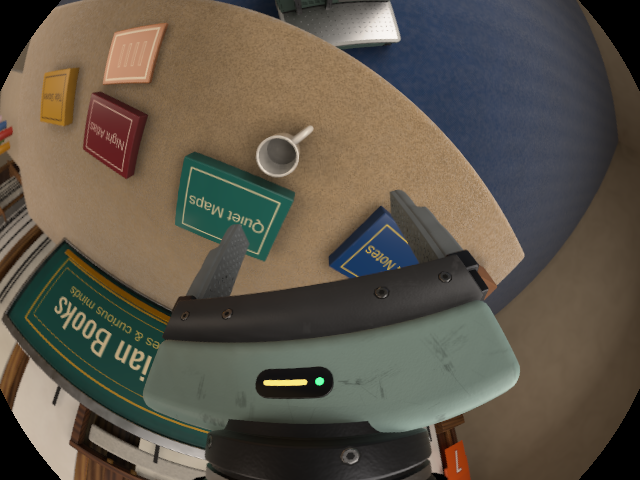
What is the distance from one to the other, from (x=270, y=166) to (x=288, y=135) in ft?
0.20

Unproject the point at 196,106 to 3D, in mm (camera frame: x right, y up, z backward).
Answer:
(-223, 241, -286)

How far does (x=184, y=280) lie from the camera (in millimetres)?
536

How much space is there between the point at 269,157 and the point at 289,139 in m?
0.08

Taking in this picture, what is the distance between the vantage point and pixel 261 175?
37.5cm

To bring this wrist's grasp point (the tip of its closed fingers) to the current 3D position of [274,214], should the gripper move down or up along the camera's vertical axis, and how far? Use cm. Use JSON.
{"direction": "up", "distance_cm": 3.1}

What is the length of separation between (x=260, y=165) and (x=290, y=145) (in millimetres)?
72

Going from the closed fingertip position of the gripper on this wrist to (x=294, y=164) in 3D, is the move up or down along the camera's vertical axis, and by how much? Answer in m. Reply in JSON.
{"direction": "up", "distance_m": 0.099}

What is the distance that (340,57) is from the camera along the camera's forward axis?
0.26 meters

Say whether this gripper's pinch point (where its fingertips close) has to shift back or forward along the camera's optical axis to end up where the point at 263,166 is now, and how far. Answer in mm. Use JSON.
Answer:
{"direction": "forward", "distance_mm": 160}

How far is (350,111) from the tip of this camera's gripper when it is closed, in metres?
0.26

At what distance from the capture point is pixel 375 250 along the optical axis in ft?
1.44

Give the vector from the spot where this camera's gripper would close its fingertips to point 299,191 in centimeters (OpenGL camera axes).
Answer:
(-3.5, 7.7, -24.5)

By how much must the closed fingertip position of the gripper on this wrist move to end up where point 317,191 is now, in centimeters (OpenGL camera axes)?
(-0.1, 7.7, -24.6)

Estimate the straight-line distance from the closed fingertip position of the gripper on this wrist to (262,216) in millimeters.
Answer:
252

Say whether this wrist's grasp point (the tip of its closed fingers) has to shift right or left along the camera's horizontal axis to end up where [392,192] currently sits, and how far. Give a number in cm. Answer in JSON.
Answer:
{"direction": "right", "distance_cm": 5.3}

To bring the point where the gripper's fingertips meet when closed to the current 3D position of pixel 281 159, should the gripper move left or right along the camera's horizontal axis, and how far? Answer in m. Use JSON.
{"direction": "left", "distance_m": 0.064}

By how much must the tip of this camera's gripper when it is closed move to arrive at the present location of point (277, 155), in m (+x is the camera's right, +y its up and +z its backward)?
(-0.071, 0.133, -0.197)

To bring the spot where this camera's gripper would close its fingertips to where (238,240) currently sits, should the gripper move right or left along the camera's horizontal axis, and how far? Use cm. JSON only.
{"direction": "left", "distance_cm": 5.4}

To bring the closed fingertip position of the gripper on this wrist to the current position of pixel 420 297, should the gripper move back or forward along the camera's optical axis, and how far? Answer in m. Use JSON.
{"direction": "back", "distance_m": 0.098}
